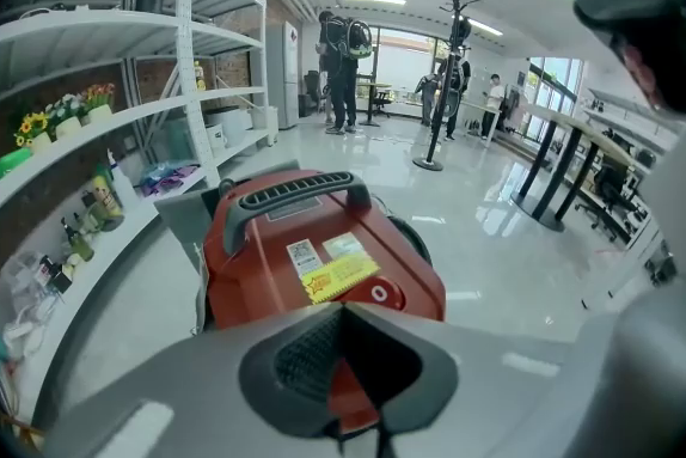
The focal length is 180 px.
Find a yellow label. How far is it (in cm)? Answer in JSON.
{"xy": [336, 276], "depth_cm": 12.6}
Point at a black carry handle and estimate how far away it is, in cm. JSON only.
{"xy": [253, 205], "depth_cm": 11.8}
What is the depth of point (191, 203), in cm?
22.3
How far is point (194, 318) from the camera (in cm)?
41.5
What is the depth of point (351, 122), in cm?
227.6
